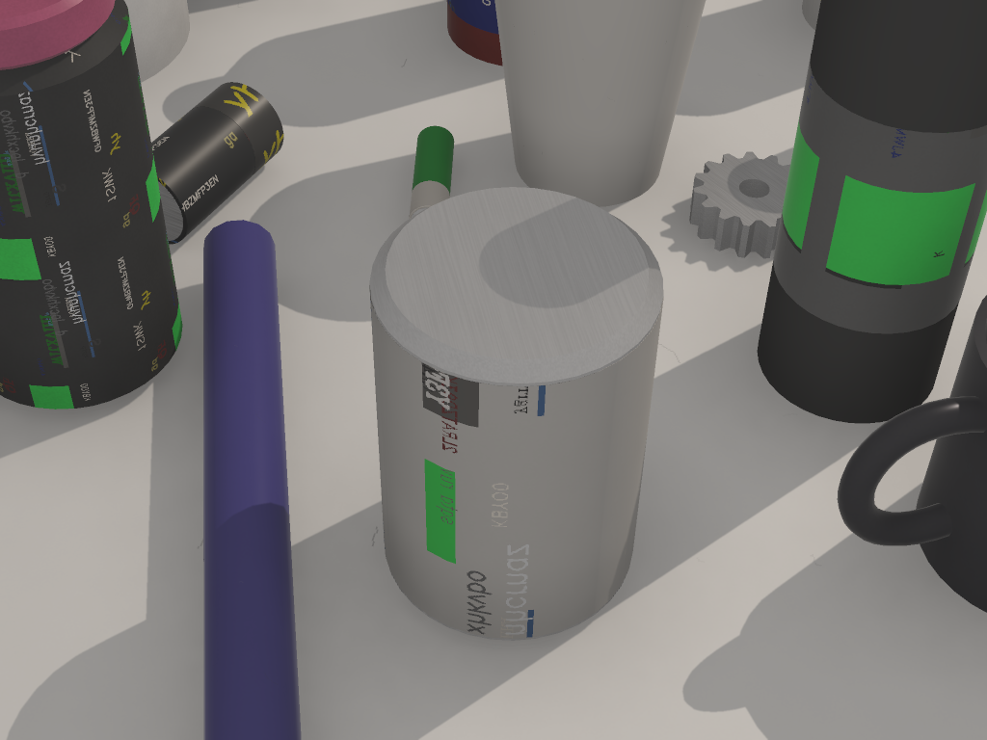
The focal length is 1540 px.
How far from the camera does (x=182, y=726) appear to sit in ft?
1.37

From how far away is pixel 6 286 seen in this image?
458 mm

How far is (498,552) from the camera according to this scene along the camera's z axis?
0.41m

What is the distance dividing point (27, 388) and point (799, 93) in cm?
33.3

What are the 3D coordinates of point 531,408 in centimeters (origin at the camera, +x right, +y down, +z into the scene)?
(0.9, 0.9, 36.9)

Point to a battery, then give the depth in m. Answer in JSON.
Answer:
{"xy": [213, 154], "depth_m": 0.555}

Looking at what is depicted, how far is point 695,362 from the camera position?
0.52 meters

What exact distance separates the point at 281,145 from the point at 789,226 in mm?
210

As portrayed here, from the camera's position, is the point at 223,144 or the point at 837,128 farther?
the point at 223,144

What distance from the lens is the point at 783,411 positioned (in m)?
0.51

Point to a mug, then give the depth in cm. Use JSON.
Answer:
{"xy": [946, 483], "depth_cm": 44.2}

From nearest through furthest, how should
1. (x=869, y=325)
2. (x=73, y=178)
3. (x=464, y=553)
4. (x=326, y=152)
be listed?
(x=464, y=553)
(x=73, y=178)
(x=869, y=325)
(x=326, y=152)

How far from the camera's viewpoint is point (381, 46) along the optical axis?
657 millimetres

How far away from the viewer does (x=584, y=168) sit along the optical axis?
0.56 meters

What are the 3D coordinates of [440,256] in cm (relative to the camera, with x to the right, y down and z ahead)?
(-1.3, -2.9, 38.9)

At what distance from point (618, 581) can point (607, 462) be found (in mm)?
61

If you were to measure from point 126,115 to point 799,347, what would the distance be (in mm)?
219

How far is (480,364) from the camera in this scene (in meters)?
0.36

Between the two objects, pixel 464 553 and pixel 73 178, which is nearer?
pixel 464 553
